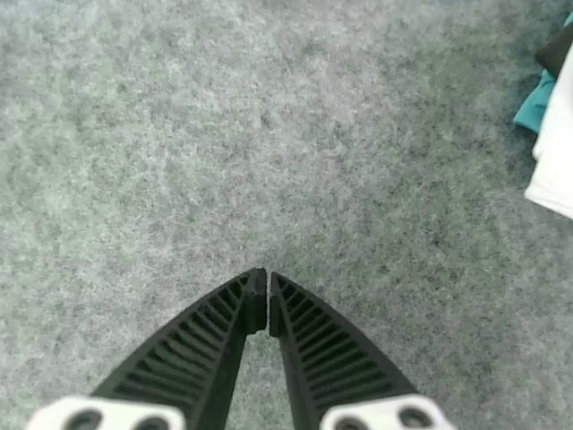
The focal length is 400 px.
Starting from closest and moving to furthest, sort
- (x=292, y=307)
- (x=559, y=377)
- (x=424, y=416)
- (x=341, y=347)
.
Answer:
(x=424, y=416) → (x=341, y=347) → (x=292, y=307) → (x=559, y=377)

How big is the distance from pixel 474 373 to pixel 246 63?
13.4 centimetres

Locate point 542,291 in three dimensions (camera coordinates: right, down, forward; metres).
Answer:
(0.084, 0.026, 0.138)

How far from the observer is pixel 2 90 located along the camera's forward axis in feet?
0.485

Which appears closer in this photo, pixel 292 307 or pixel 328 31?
pixel 292 307

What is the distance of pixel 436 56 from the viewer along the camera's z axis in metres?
0.148

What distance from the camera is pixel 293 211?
142 millimetres

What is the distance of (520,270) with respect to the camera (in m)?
0.139

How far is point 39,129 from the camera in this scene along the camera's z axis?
14.6cm

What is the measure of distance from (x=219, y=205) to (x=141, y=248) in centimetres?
3.1

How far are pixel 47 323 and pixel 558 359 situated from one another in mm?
173

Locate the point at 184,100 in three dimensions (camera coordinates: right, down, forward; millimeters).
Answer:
(-40, -42, 147)

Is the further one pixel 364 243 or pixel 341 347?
pixel 364 243

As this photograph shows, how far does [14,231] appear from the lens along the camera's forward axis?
14.2 cm

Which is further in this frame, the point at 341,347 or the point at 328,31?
the point at 328,31

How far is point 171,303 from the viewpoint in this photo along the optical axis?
139mm

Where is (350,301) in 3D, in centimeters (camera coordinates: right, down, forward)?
(1.9, 3.0, 13.8)

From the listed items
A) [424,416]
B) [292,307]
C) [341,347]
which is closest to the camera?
[424,416]

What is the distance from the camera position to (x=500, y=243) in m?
0.140

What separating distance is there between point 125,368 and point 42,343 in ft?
0.252

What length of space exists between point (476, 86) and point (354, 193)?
0.059 meters

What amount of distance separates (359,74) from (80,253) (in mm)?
118

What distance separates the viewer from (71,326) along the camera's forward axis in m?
0.138
